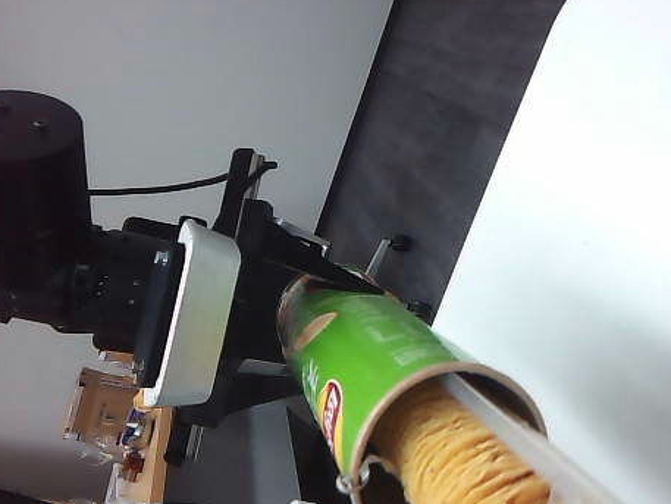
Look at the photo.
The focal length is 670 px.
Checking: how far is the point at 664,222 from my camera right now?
385 millimetres
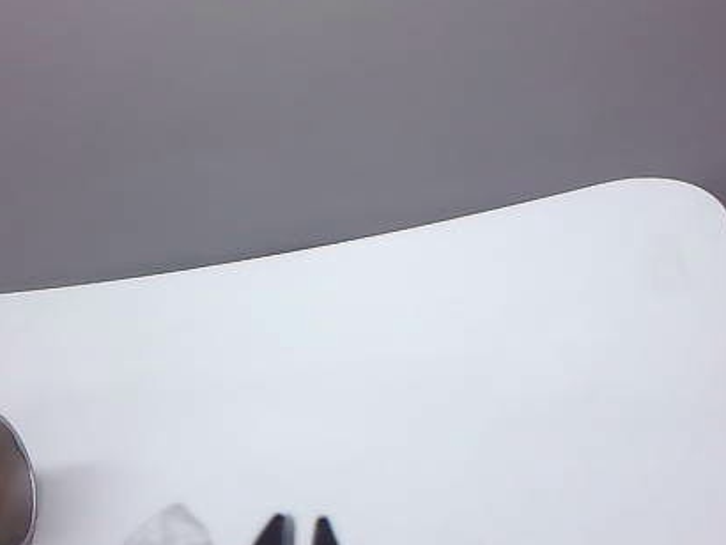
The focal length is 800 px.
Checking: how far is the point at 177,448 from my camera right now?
419 millimetres
